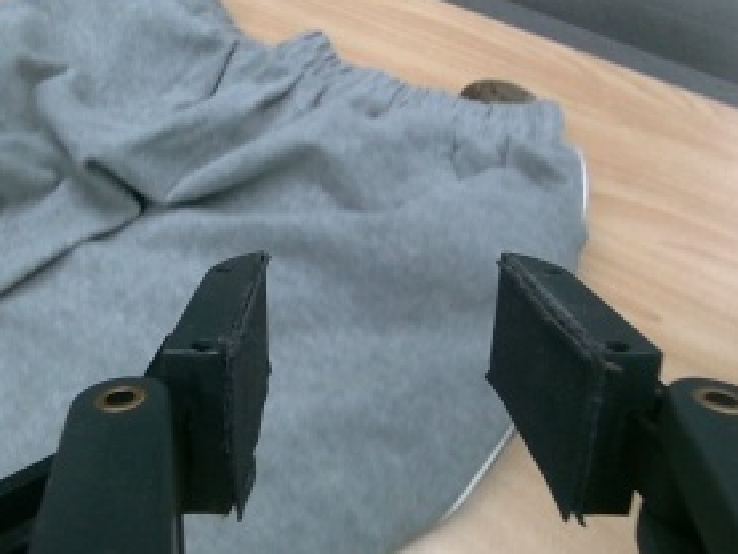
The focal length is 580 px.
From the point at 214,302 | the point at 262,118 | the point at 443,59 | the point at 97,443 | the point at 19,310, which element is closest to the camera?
the point at 97,443

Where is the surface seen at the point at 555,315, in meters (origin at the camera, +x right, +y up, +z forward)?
(0.026, -0.005, 0.083)

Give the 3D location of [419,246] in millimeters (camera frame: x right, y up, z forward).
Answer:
(19, 12, 221)

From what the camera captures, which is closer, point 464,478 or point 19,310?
point 464,478

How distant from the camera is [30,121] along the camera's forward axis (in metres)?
0.266

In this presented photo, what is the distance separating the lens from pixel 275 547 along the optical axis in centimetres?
17.9

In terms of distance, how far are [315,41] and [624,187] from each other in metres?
0.182

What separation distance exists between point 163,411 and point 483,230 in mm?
180

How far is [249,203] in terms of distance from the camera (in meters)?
0.255

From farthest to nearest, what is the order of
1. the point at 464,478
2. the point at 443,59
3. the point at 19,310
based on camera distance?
the point at 443,59, the point at 19,310, the point at 464,478

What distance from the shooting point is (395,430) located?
201 mm

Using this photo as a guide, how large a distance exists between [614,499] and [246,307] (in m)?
0.055

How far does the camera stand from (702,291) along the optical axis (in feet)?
0.904

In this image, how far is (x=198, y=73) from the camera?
0.955ft

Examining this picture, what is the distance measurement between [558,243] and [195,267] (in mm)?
147

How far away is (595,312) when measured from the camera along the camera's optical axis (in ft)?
0.269

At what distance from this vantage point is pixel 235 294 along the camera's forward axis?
0.085 m

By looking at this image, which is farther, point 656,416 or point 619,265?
point 619,265

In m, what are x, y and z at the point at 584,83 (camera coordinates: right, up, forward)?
(0.132, 0.119, 0.360)

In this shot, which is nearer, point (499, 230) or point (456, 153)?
point (499, 230)

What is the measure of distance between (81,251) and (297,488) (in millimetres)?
136

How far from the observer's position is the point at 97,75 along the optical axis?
289 millimetres

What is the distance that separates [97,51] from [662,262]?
30.5cm
